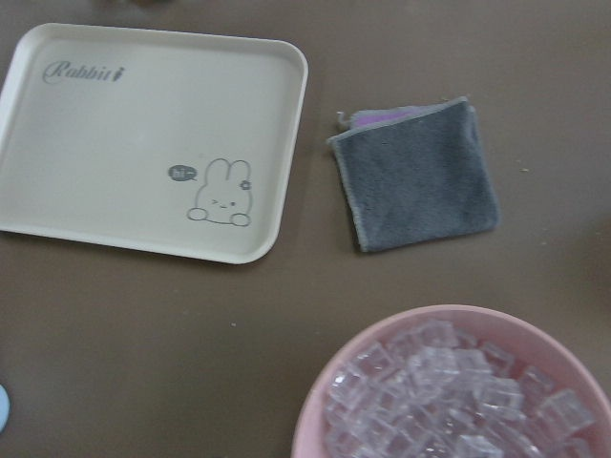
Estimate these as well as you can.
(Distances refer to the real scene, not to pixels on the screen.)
The segment joining pixel (579, 298) and pixel (213, 225) has a length of 33.2 cm.
The segment joining pixel (52, 42) and pixel (244, 143) has a length of 24.9 cm.
The segment joining pixel (504, 406) and pixel (17, 422) has a length of 41.4 cm.
The distance from the camera to pixel (244, 143) is 42.9 cm.
The camera sees pixel (504, 406) at a depth of 30.4 cm.
In camera coordinates, pixel (213, 225) has a depth of 41.7 cm.
The distance from the camera to pixel (17, 422) is 39.9 cm.
Measured from the camera, the closer of pixel (52, 42) and pixel (579, 298) is pixel (579, 298).
